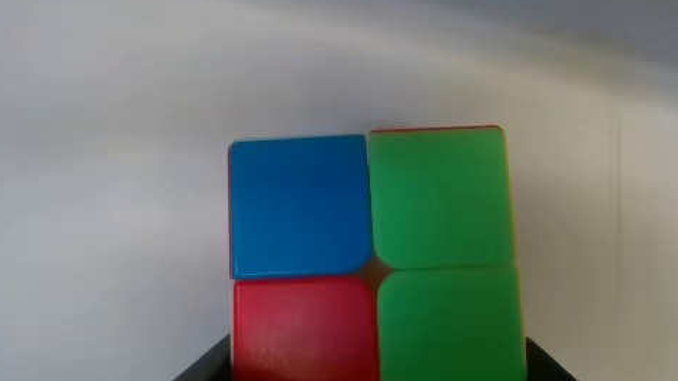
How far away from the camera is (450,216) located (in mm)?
80

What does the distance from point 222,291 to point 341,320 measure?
0.239 feet

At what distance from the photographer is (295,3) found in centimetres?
18.1

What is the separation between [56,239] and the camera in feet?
0.466

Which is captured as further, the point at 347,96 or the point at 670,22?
the point at 670,22

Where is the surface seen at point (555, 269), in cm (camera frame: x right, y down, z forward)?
(7.5, 2.8, 15.6)

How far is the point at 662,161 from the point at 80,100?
0.213m

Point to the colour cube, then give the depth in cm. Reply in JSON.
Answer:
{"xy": [371, 280], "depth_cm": 8.0}

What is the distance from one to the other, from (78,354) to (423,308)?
103 millimetres

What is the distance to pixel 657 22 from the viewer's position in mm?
200

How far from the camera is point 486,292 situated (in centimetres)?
7.7

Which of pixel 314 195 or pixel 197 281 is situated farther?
pixel 197 281

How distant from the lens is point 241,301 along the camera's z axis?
0.080m

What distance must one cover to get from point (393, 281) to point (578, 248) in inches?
4.37

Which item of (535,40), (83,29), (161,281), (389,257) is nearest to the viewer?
(389,257)

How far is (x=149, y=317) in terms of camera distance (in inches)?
5.40

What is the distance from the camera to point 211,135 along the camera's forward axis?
0.521 feet

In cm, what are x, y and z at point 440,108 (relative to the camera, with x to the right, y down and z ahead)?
(3.8, -3.1, 17.2)
